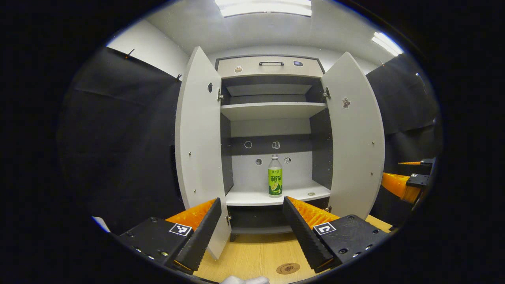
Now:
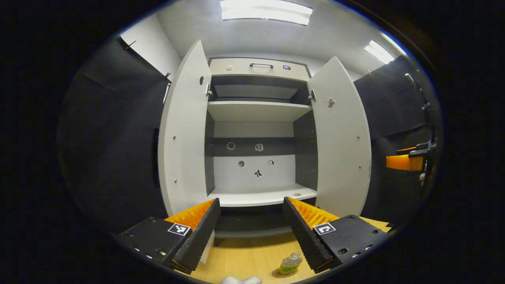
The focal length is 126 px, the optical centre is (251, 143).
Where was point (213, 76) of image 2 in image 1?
[222, 79]
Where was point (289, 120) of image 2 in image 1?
[306, 116]
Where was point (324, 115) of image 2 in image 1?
[339, 114]
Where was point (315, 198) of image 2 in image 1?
[329, 198]
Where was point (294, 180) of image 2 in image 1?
[311, 177]
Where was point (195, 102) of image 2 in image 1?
[206, 109]
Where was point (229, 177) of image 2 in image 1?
[247, 175]
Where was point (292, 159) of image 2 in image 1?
[309, 156]
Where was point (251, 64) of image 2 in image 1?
[260, 63]
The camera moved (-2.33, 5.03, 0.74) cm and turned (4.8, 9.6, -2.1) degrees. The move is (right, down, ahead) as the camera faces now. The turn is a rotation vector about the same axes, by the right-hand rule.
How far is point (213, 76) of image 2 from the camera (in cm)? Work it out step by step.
In image 1: (222, 79)
Lens distortion: too large to triangulate
Estimated depth ~ 46.6 cm
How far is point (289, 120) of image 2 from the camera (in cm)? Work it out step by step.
In image 1: (306, 116)
Lens distortion: too large to triangulate
Estimated depth ~ 70.0 cm
